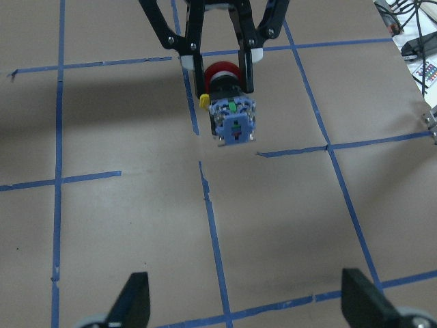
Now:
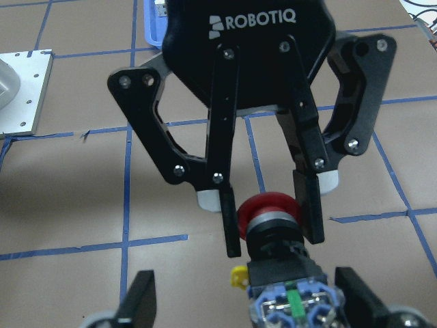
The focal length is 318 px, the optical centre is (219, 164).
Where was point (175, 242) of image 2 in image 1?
[108, 178]
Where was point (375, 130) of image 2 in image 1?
[305, 72]
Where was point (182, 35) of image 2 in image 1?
moved
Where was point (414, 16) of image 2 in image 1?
out of view
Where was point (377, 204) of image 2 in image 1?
[301, 140]
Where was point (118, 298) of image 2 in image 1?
[52, 230]
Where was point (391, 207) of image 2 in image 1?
[313, 142]
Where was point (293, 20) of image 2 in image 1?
moved
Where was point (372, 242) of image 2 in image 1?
[293, 173]
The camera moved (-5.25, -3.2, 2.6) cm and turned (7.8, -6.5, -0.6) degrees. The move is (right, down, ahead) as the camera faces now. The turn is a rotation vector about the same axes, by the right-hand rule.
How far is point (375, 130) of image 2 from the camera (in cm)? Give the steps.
Match in image 1: (305, 72)
Lens distortion: small
With the camera's turn undone = (305, 72) rotated by (-7.8, 6.5, 0.6) degrees = (343, 116)
Shift in x = 343 − 375 = -32 px
Pixels from centre = 343 − 219 = 124 px
Depth = (focal length × move right − pixels from centre × move ahead) / shift = (318 × (-5.25) − 124 × 2.6) / (-32) = (-1669.5 − 322.4) / (-32) = -1991.9 / (-32) = 62.2 cm
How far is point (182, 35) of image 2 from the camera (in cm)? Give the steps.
Match in image 1: it moved, so can't triangulate
Depth ≈ 14.4 cm
